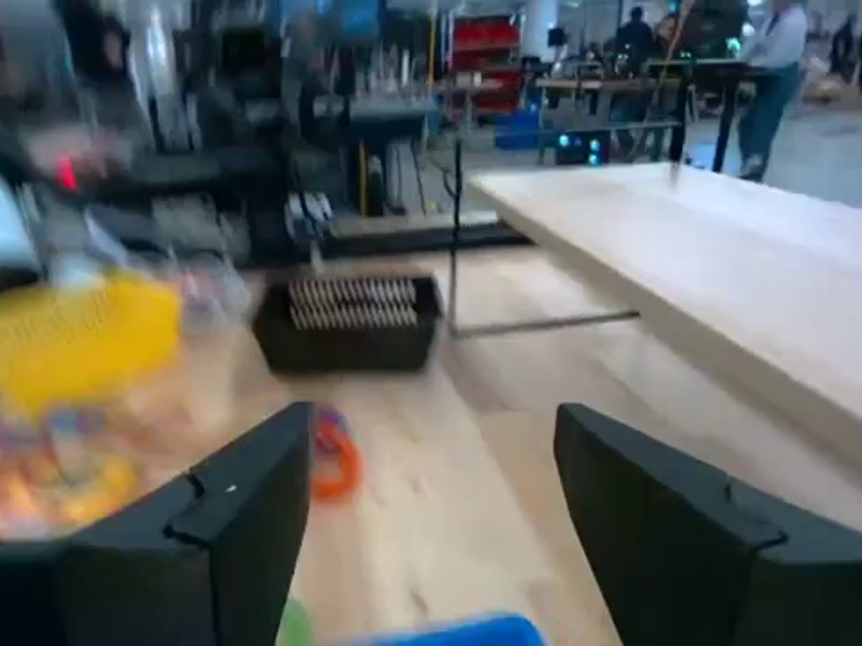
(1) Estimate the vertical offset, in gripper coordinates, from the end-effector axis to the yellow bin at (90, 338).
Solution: 11.2 cm down
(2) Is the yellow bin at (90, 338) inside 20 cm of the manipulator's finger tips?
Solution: no
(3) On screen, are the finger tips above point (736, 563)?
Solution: yes
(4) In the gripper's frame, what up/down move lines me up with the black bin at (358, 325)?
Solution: 10.3 cm down
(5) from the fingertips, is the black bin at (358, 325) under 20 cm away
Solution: no
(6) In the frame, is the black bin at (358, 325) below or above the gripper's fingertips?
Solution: above
